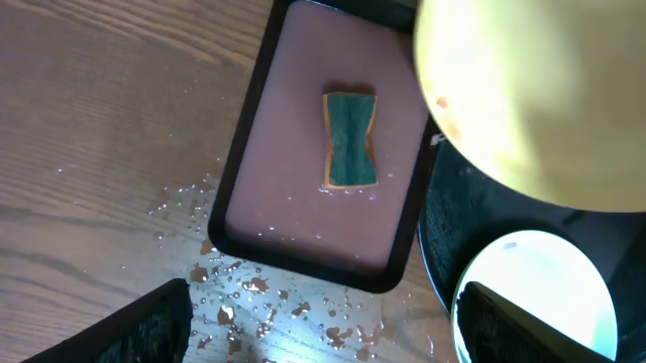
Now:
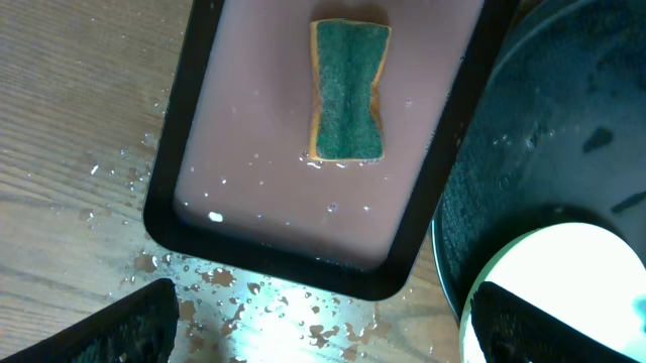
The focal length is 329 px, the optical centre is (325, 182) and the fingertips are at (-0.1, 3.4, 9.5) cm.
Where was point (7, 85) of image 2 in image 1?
[115, 143]
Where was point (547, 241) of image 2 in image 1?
[513, 246]
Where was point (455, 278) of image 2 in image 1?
[444, 282]
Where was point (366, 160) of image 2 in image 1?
[365, 187]
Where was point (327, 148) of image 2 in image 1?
[337, 178]
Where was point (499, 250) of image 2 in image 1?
[474, 256]
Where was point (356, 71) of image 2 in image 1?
[354, 125]
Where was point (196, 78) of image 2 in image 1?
[244, 134]
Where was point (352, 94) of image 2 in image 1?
[353, 140]
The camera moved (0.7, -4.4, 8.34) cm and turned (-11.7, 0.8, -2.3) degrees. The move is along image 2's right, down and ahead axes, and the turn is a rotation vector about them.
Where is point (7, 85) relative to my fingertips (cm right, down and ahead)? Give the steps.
In image 1: (115, 143)
Lens distortion: small
With the camera's turn undone = (115, 143) rotated by (11.7, -0.8, 2.3) degrees = (101, 62)
Disparity in x = 101 - 7 = 94 px
Pixels from centre = 101 - 325 = -224 px
Depth = (focal length · move right - pixels from centre · move ahead) / disparity = (329 · 0.7 - (-224) · 8.34) / 94 = (230.3 - (-1868.16)) / 94 = 2098.46 / 94 = 22.3 cm
Right of the camera ≈ -21.8 cm
Down from the camera ≈ -6.7 cm
Offset = (right, down, depth) - fingertips = (-21.8, -6.7, 22.3) - (-0.1, 3.4, 9.5) = (-21.7, -10.1, 12.8) cm
Between the fingers? no
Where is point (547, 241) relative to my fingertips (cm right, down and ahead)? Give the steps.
In image 1: (513, 246)
Lens distortion: small
With the camera's turn undone = (513, 246) rotated by (11.7, -0.8, 2.3) degrees = (502, 185)
Disparity in y = 185 - 241 = -56 px
Pixels from centre = 185 - 182 = 3 px
Depth = (focal length · move down - pixels from centre · move ahead) / disparity = (329 · (-4.4) - 3 · 8.34) / (-56) = (-1447.6 - 25.02) / (-56) = -1472.62 / (-56) = 26.3 cm
Right of the camera ≈ 17.9 cm
Down from the camera ≈ 4.8 cm
Offset = (right, down, depth) - fingertips = (17.9, 4.8, 26.3) - (-0.1, 3.4, 9.5) = (18.0, 1.4, 16.8) cm
Between the fingers? no
